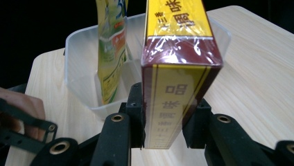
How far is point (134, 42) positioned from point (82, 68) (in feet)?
0.36

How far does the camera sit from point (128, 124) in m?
0.07

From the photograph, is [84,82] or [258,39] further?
[258,39]

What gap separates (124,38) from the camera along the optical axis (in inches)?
8.40

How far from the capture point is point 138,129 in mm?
79

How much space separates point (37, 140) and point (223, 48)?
0.875ft

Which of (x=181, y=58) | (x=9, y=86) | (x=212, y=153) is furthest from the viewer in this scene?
(x=9, y=86)

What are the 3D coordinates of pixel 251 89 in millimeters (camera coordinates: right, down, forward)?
(182, 9, 259)

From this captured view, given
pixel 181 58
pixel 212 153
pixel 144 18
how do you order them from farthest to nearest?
pixel 144 18 → pixel 212 153 → pixel 181 58

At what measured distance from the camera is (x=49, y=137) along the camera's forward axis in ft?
0.51

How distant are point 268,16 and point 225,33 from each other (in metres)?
1.13

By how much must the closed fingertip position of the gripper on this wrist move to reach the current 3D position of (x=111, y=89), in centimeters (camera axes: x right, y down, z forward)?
(-5.9, 0.0, 10.2)

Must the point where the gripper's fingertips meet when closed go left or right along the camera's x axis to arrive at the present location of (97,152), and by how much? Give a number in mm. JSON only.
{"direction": "left", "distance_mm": 26}

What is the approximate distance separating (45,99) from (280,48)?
490 mm

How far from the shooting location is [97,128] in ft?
0.78

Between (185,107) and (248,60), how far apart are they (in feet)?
1.01

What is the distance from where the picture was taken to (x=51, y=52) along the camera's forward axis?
38.6 cm

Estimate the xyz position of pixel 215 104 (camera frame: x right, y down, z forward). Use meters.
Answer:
(0.113, 0.035, 0.246)

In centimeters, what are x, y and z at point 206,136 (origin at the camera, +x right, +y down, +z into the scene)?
(3.1, 2.7, 7.7)

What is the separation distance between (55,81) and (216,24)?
0.33 meters

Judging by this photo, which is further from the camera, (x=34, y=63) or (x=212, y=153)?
(x=34, y=63)

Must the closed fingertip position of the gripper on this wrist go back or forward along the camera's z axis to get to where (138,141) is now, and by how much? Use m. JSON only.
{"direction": "back", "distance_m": 0.031}

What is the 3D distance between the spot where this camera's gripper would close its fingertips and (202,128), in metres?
0.04

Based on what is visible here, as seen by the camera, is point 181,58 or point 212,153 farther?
point 212,153

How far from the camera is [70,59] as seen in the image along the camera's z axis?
0.22 meters

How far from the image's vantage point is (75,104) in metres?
0.27

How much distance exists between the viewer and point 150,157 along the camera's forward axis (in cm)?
20.4
